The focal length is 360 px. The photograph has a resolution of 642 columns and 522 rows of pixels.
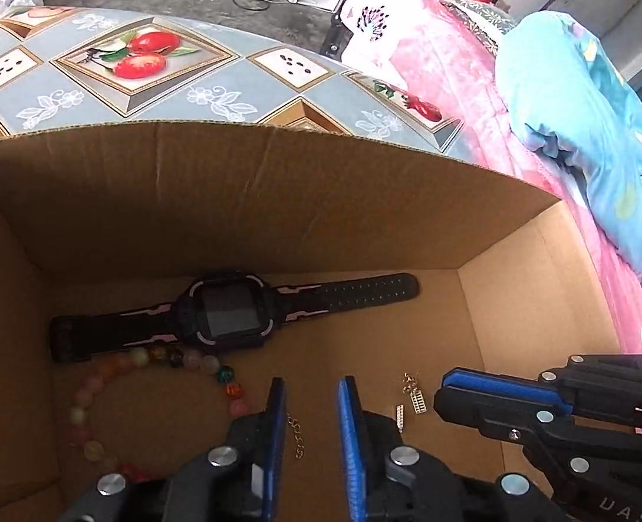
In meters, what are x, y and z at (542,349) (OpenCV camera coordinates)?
(0.154, 0.057, 0.211)

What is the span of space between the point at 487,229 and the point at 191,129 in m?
0.194

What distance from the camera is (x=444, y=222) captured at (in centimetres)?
20.7

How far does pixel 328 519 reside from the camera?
0.164m

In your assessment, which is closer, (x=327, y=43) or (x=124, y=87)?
(x=124, y=87)

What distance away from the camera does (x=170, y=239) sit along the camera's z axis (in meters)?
0.159

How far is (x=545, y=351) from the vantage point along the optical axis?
0.684ft

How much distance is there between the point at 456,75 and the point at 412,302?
0.388 m

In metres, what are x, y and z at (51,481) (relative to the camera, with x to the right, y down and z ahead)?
(-0.121, 0.094, 0.105)

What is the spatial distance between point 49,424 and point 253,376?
0.375 ft

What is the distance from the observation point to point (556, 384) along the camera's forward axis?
0.128 metres

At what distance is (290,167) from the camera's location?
5.49 inches

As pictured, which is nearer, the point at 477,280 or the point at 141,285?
the point at 141,285

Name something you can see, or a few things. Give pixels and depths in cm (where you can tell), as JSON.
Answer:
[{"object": "thin chain", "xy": [298, 437]}, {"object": "watch", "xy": [226, 316], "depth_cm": 18.4}, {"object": "bead bracelet", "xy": [147, 390]}, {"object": "cardboard box", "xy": [217, 201], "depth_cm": 14.5}]

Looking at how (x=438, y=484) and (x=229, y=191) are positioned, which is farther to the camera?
(x=229, y=191)

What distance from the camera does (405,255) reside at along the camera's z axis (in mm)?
240

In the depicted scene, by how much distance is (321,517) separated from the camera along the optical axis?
164 millimetres

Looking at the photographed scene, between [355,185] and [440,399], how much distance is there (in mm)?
101
